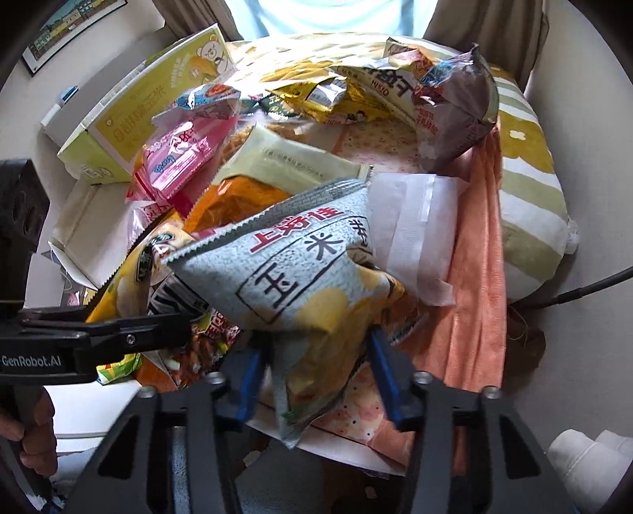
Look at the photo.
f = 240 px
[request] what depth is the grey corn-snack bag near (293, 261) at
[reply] roughly 0.09 m
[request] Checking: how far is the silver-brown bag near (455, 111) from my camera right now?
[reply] roughly 0.12 m
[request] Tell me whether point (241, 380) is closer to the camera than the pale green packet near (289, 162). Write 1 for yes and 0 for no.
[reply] 1
